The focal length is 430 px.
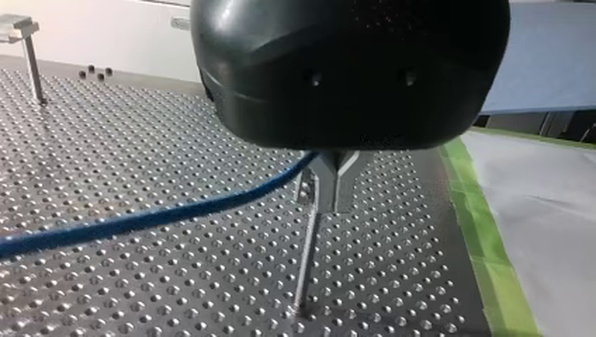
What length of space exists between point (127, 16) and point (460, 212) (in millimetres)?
1008

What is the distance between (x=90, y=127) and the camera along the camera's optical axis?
1.782 feet

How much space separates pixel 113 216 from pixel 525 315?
0.374m

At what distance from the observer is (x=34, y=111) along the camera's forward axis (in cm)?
55.9

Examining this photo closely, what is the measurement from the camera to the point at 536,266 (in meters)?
0.422

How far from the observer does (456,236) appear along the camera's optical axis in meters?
0.441

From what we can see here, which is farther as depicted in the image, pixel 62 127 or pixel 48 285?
pixel 62 127

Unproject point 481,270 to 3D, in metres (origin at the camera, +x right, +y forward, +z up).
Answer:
(0.167, 0.401, -0.083)

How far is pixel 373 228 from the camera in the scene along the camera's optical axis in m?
0.434

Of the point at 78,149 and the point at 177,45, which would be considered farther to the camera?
the point at 177,45

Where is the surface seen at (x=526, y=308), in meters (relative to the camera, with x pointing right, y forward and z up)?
(0.191, 0.367, -0.108)

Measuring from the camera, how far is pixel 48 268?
338 mm

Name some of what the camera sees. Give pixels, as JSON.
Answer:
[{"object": "cable", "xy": [141, 223]}]

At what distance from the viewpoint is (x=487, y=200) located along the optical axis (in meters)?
0.515

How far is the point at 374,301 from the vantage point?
356 millimetres

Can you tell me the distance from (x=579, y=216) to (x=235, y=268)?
429mm

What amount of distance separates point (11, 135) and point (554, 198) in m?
0.669

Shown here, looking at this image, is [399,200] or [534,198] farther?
[534,198]
